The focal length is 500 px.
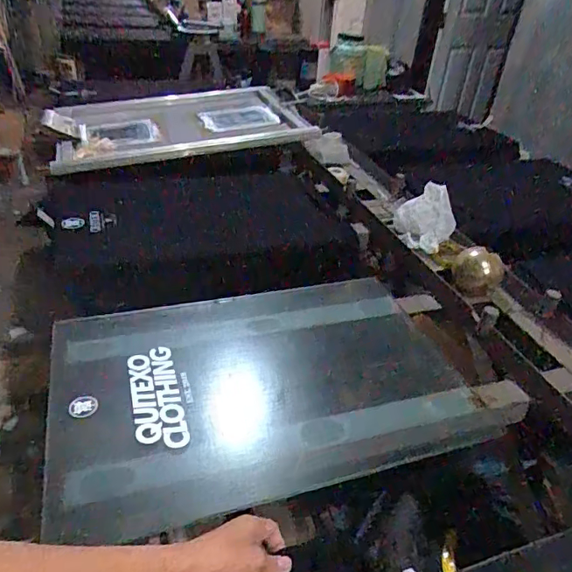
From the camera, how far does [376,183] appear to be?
139.1 centimetres

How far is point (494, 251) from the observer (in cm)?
102.4

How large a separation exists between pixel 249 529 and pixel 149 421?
0.780ft

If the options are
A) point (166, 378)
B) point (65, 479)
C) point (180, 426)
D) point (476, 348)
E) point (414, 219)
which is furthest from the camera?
point (414, 219)

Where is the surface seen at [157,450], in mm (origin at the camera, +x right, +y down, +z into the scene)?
(-165, 212, 641)

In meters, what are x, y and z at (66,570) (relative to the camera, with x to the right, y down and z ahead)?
(-0.173, 0.225, 0.394)

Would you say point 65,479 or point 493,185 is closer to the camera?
point 65,479

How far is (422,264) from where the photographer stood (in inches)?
42.36

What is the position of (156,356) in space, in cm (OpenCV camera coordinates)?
(-20.0, 10.9, 77.3)

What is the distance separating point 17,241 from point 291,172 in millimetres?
697

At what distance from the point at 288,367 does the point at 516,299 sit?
0.517 metres

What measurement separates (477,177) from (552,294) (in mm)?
286

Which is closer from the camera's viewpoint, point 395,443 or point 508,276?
point 395,443

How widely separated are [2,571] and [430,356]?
662 mm

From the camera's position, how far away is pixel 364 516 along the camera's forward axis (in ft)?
1.895

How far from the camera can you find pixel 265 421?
695mm

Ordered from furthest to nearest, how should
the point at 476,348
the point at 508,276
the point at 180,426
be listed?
the point at 508,276, the point at 476,348, the point at 180,426

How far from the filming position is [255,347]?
0.814 meters

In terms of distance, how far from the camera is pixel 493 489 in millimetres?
655

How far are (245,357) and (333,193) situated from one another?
665mm

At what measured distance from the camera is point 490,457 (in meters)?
0.697

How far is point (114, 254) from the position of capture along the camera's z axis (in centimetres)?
73.4

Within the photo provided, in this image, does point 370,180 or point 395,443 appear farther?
point 370,180
